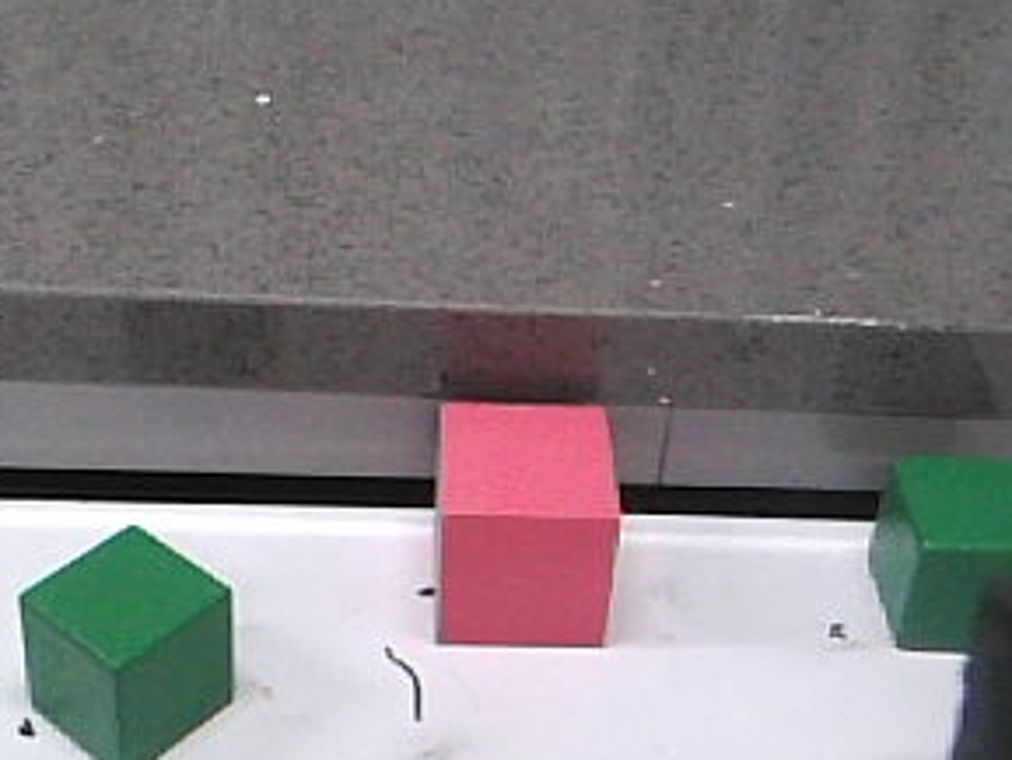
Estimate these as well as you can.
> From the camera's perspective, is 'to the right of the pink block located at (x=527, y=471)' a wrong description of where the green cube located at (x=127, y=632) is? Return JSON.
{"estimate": "yes"}
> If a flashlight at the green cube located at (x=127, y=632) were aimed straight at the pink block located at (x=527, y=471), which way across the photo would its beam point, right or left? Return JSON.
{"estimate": "right"}
